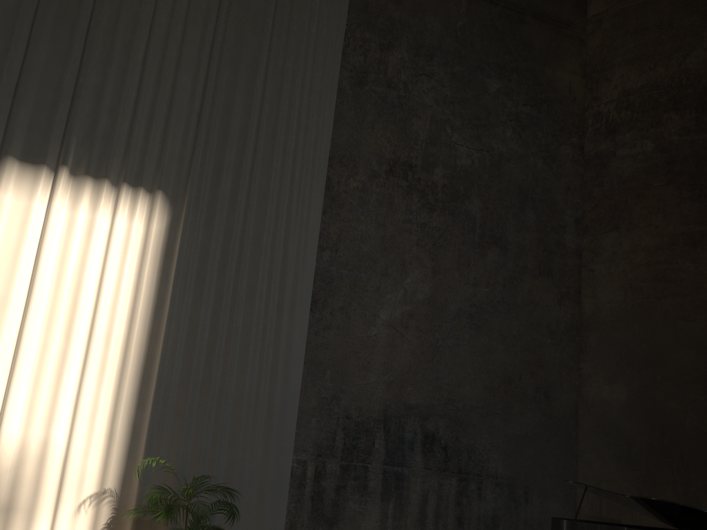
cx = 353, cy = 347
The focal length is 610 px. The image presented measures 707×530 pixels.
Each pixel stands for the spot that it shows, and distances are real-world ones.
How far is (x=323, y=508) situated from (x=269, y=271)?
113 inches

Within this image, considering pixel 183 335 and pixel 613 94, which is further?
pixel 613 94

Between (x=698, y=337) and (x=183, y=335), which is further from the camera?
(x=698, y=337)

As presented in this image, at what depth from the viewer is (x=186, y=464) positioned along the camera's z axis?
259 inches

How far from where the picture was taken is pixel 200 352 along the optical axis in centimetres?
681

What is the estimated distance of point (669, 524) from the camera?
5.49m

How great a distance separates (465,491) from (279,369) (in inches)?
112

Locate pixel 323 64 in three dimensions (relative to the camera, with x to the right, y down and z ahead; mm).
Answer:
(-395, -3717, 7980)

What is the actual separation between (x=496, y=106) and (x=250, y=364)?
5.33 m

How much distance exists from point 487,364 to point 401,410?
4.61ft

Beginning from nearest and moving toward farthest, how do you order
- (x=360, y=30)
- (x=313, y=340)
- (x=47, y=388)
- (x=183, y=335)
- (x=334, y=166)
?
1. (x=47, y=388)
2. (x=183, y=335)
3. (x=313, y=340)
4. (x=334, y=166)
5. (x=360, y=30)

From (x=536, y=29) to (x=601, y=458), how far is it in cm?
656

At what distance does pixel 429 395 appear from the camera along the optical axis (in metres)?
7.75

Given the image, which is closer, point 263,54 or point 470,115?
point 263,54

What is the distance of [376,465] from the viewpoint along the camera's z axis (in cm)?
737

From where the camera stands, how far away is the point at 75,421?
6.29 m

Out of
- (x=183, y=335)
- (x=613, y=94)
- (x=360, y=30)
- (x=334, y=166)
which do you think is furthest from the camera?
(x=613, y=94)

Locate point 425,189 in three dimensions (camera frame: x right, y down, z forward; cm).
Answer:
(99, -215, 829)

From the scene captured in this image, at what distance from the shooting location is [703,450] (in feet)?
24.6

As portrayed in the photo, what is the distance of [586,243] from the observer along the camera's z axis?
887 cm

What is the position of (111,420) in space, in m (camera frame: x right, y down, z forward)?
(-2.57, 0.78, 6.43)

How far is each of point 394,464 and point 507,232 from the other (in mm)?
3651

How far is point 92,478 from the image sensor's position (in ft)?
20.6
